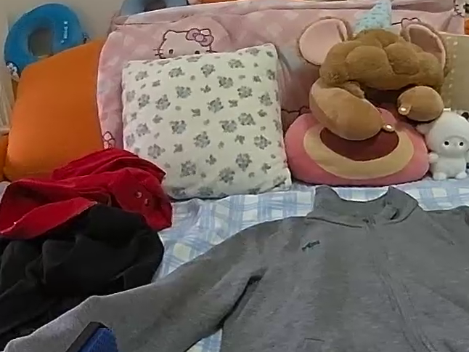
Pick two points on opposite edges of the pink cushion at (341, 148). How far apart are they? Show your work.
Actual span ≈ 33.7 cm
Edge pixels: (286, 151), (425, 146)
Apparent span = √((425 − 286)² + (151 − 146)²) = 139 px
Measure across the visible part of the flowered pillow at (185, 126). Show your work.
Actual span ≈ 38.2 cm
Edge pixels: (123, 134), (280, 116)
Apparent span = √((280 − 123)² + (134 − 116)²) = 158 px
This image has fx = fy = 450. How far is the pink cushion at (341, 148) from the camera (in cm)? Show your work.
Distance = focal length × actual span ÷ apparent span = 450 × 33.7 ÷ 139 = 109.1 cm
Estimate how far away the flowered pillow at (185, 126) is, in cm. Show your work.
Distance = focal length × actual span ÷ apparent span = 450 × 38.2 ÷ 158 = 108.8 cm
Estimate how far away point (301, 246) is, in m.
0.691
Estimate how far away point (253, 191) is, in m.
1.010
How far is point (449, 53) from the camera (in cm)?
109.6
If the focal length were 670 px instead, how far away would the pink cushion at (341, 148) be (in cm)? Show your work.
Distance = focal length × actual span ÷ apparent span = 670 × 33.7 ÷ 139 = 162.4 cm
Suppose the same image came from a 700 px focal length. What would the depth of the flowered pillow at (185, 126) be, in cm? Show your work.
Distance = focal length × actual span ÷ apparent span = 700 × 38.2 ÷ 158 = 169.2 cm
